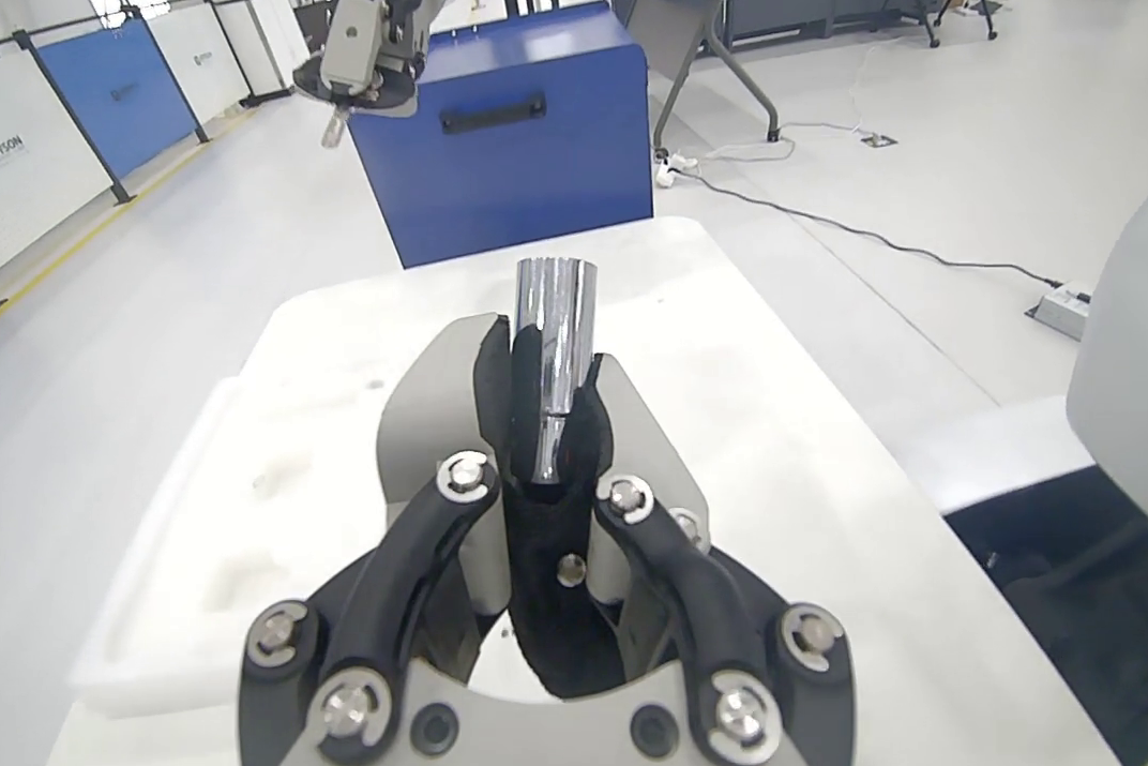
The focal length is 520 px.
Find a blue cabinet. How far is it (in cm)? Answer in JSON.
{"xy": [509, 137], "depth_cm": 69.3}
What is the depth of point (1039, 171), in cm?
185.8
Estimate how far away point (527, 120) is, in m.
0.68
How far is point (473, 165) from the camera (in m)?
0.71
